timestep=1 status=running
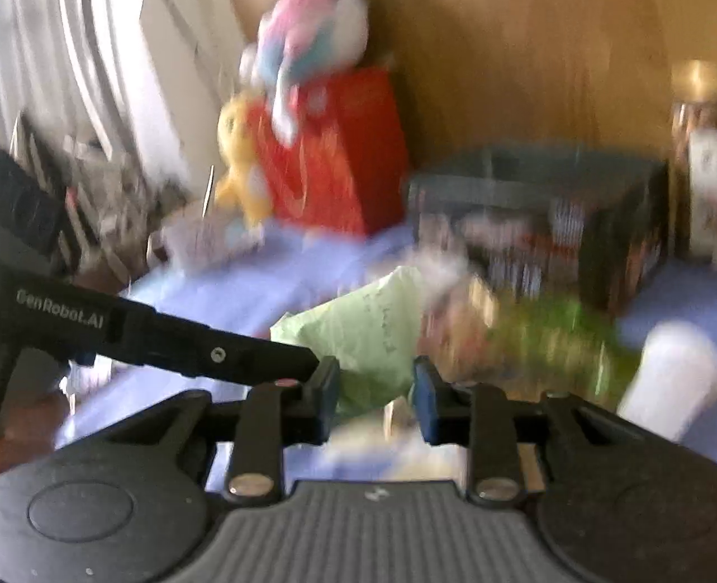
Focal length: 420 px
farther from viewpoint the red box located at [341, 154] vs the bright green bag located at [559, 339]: the red box
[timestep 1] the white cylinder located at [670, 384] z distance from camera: 13 centimetres
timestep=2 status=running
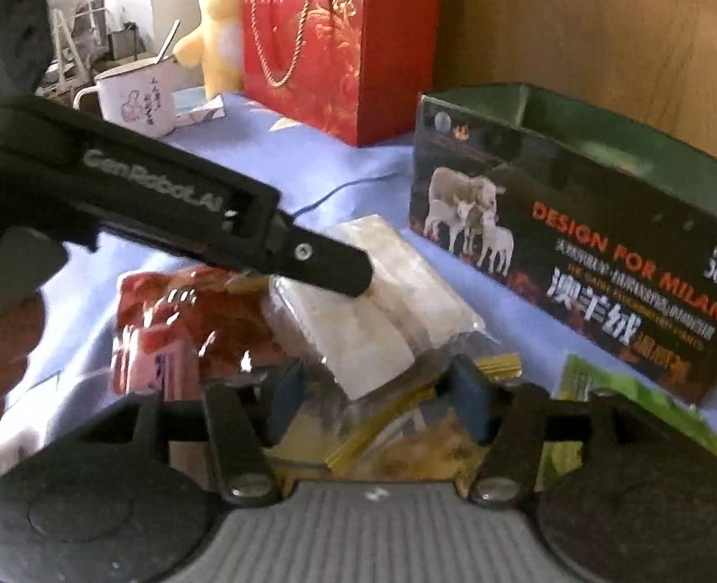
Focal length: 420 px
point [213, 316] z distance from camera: 17 centimetres
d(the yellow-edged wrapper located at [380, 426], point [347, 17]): 31 centimetres
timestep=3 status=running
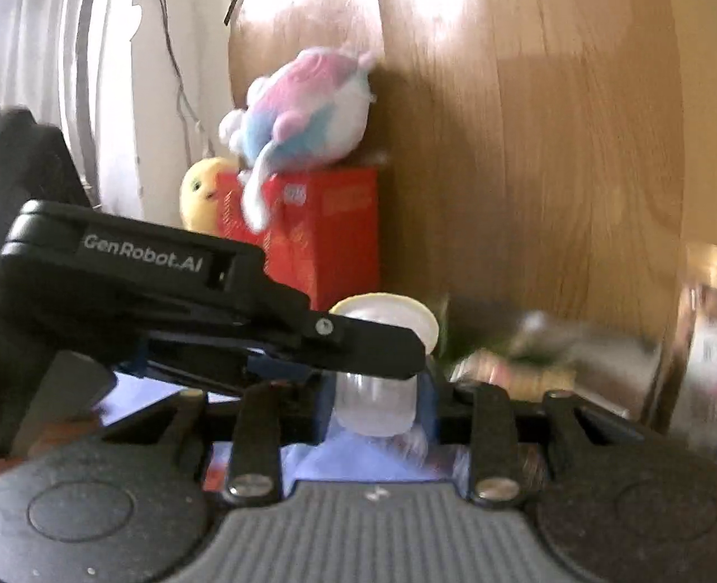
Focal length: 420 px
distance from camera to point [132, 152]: 70 centimetres
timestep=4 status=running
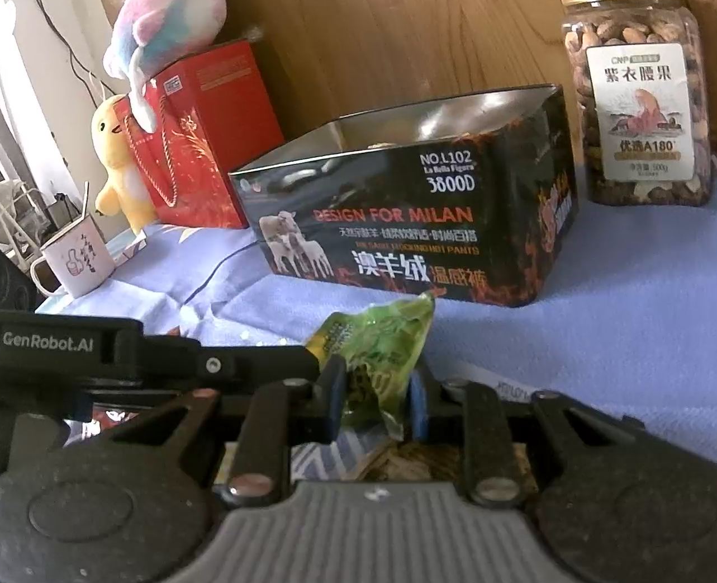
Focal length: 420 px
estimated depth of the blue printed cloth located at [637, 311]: 15 centimetres
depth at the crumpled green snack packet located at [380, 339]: 14 centimetres
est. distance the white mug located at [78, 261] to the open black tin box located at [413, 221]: 46 centimetres
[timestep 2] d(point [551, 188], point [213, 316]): 16 centimetres
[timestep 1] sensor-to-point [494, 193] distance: 25 centimetres
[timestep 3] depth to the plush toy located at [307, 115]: 38 centimetres
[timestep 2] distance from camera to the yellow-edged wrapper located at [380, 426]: 15 centimetres
